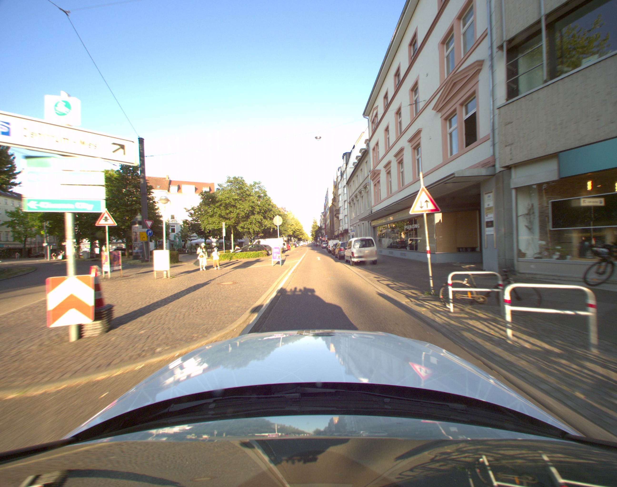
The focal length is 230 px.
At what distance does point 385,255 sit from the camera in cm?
2135

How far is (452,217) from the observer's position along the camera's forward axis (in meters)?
12.5

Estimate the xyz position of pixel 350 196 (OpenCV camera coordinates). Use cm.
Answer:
(648, -769, 3920)

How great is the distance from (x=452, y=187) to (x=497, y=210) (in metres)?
2.23

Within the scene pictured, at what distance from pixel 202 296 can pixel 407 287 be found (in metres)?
6.32

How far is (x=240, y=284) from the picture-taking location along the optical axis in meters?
8.62

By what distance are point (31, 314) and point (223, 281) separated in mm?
4881

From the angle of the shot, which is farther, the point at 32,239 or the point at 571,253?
the point at 32,239

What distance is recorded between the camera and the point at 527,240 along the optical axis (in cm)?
776

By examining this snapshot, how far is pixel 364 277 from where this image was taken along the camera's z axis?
1016 centimetres

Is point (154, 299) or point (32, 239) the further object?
point (32, 239)

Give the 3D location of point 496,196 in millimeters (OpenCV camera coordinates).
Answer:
(6662, -1621, 8366)

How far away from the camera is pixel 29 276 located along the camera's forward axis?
15012 millimetres

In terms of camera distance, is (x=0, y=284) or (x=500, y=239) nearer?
(x=500, y=239)

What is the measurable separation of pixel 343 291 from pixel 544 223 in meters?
6.91

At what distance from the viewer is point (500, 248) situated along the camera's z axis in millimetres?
8250

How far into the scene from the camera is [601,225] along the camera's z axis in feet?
19.8

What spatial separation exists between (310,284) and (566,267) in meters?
7.61

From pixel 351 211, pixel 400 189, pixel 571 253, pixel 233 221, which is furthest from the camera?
pixel 351 211

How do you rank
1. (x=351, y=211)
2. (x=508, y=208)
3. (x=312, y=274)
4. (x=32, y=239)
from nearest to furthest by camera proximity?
(x=508, y=208)
(x=312, y=274)
(x=351, y=211)
(x=32, y=239)

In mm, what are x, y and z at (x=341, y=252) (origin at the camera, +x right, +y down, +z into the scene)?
(2501, 872, 19970)

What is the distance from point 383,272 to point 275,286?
17.6ft

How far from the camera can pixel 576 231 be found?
6.66m
